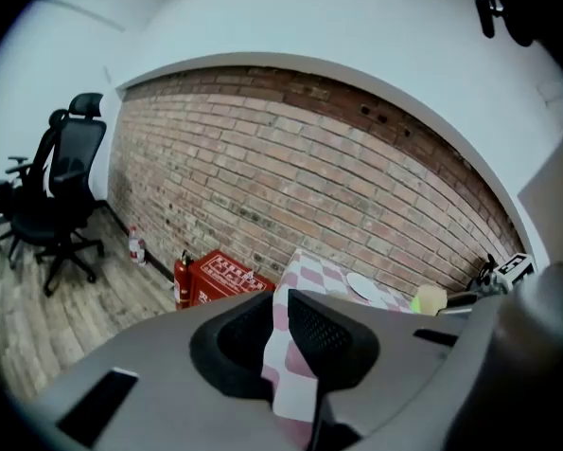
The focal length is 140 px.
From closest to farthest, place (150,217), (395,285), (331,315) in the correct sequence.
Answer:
(331,315) < (395,285) < (150,217)

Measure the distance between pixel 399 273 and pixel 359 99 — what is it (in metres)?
0.787

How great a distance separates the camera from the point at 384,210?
506 millimetres

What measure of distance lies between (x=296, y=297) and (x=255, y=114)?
717mm

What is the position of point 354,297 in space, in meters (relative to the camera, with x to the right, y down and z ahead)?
(0.243, 0.244, 0.422)

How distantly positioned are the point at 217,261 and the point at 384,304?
2.423ft

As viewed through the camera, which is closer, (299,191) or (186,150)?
(299,191)

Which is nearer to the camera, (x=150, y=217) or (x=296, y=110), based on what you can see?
(x=296, y=110)

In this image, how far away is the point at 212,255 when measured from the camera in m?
0.677

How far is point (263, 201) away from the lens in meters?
0.620

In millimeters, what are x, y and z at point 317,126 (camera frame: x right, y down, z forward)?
(145, -398, 497)

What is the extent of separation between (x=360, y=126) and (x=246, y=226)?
25.95 inches

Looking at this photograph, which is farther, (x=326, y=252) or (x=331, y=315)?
(x=326, y=252)

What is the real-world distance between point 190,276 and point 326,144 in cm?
82.4

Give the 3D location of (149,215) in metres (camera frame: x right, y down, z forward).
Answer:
(-1.010, -0.071, 0.873)

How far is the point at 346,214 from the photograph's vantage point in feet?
1.797

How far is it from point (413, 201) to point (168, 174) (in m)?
1.303

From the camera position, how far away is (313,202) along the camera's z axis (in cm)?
56.9

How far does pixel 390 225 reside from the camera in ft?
1.681

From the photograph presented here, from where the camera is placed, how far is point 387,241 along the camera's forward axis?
529mm

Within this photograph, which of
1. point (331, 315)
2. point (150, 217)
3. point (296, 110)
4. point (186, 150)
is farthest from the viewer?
point (150, 217)

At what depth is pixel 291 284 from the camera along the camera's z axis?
0.382 metres

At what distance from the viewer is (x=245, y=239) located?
2.245 ft
